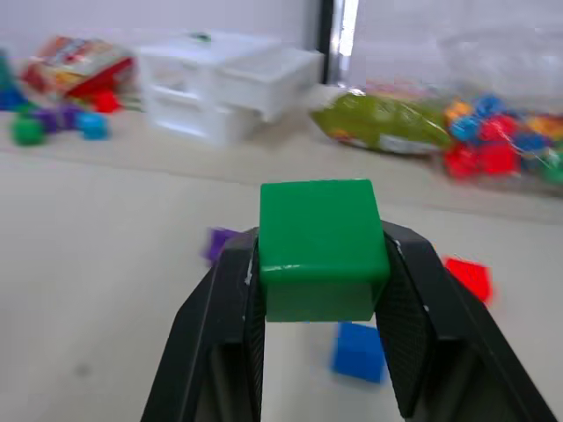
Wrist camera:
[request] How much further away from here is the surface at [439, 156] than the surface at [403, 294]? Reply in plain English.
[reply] 34.7cm behind.
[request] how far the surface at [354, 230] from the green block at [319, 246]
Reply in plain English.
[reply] 0.9cm
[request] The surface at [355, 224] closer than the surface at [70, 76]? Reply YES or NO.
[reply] YES
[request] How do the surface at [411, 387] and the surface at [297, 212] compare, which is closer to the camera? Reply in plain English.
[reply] I'd say the surface at [411, 387].
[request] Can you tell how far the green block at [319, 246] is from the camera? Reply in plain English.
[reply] The camera is 7.9cm from the green block at [319, 246].
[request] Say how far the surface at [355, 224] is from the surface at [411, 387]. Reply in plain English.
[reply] About 3.6cm, straight-line.
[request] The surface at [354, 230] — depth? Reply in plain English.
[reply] About 8.1cm from the camera.
